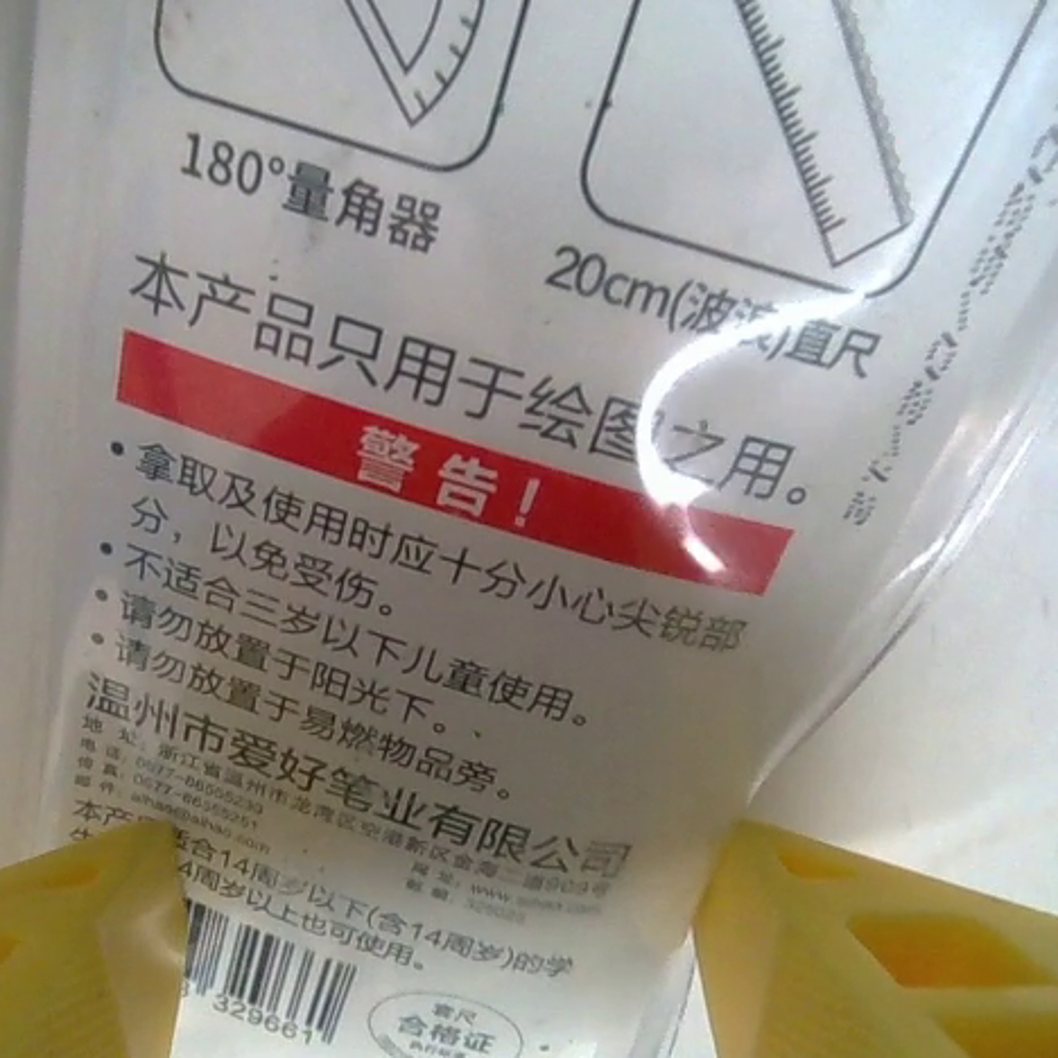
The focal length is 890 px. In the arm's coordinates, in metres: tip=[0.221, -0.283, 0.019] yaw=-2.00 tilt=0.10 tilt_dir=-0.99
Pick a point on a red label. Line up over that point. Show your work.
Red label: at (552, 507)
Going straight down, the gripper lands at: (441, 872)
Offset right in the picture ≈ 0.009 m
Offset up in the picture ≈ 0.043 m
Picture right, in the arm's axes = (cos(yaw), sin(yaw)) = (cos(-2.00), sin(-2.00)) = (-0.416, -0.909)
Picture up, in the arm's axes = (-sin(yaw), cos(yaw)) = (0.909, -0.416)
Move = offset right × picture right + offset up × picture up = 0.009 × (-0.416, -0.909) + 0.043 × (0.909, -0.416) = (0.035, -0.026) m
Target = tip + move = (0.221, -0.283) + (0.035, -0.026) = (0.256, -0.309) m
Distance to move = √(0.035² + (-0.026)²) = 0.044 m
Lined up to begin with (within 0.02 m)? 0.044 ≥ 0.02, so no
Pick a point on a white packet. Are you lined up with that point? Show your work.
White packet: at (518, 396)
Going straight down, the gripper lands at: (441, 872)
Offset right in the picture ≈ 0.006 m
Offset up in the picture ≈ 0.051 m
Picture right, in the arm's axes = (cos(yaw), sin(yaw)) = (cos(-2.00), sin(-2.00)) = (-0.416, -0.909)
Picture up, in the arm's axes = (-sin(yaw), cos(yaw)) = (0.909, -0.416)
Move = offset right × picture right + offset up × picture up = 0.006 × (-0.416, -0.909) + 0.051 × (0.909, -0.416) = (0.044, -0.027) m
Target = tip + move = (0.221, -0.283) + (0.044, -0.027) = (0.265, -0.310) m
Distance to move = √(0.044² + (-0.027)²) = 0.052 m
Lined up (within 0.02 m)? 0.052 ≥ 0.02, so no
